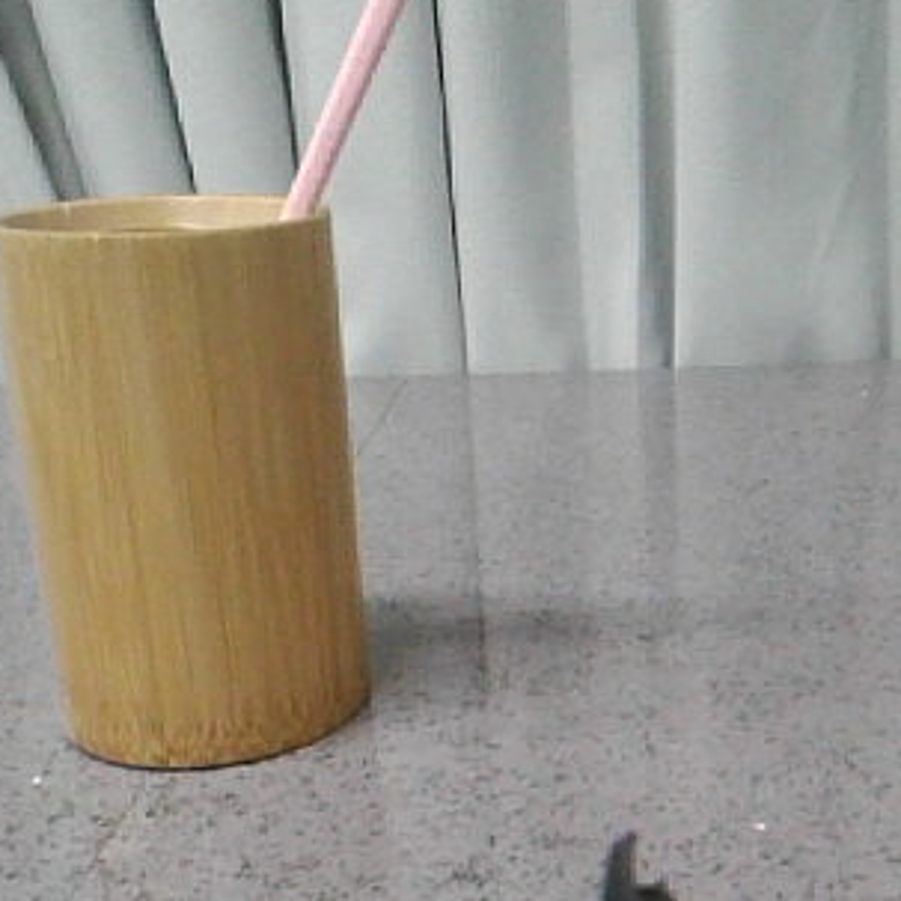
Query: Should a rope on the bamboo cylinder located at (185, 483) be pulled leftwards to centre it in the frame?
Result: No
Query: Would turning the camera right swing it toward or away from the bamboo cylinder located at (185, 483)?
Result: Away from
